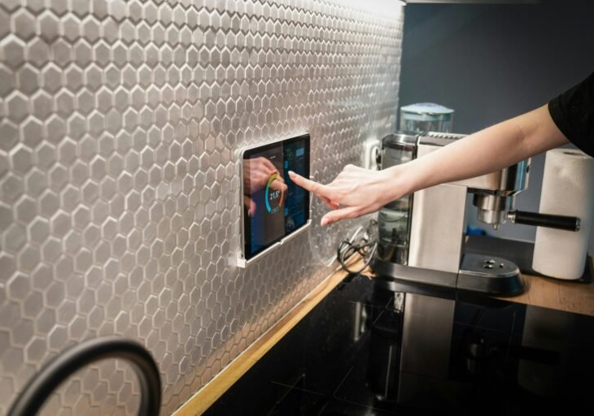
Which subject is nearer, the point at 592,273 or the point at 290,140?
the point at 290,140

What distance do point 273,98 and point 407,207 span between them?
0.52 m

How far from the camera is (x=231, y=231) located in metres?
0.94

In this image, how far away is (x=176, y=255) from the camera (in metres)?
0.81

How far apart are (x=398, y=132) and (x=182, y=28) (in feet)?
2.72

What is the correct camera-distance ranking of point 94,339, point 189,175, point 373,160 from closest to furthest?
1. point 94,339
2. point 189,175
3. point 373,160

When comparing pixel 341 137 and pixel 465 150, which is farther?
pixel 341 137

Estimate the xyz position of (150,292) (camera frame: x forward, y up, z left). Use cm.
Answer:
(76, -11, 19)

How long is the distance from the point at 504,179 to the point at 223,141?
0.67 metres

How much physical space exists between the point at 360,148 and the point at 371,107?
0.14 metres

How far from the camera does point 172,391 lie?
2.75ft

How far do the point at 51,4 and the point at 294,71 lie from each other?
0.59 m

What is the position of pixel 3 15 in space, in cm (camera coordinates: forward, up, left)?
(50, 16, 25)

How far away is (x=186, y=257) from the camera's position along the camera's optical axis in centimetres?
83

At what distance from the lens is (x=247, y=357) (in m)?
1.03

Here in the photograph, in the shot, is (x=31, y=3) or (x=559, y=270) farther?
(x=559, y=270)

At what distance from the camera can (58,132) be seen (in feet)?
1.90

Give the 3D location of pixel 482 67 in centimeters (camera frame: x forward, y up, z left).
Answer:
(193, 46, -61)

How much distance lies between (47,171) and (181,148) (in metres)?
0.23

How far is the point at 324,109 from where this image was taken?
49.4 inches

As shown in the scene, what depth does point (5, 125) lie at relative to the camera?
0.52 meters

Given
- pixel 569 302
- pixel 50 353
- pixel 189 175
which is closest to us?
pixel 50 353

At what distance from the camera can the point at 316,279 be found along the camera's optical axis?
4.39ft
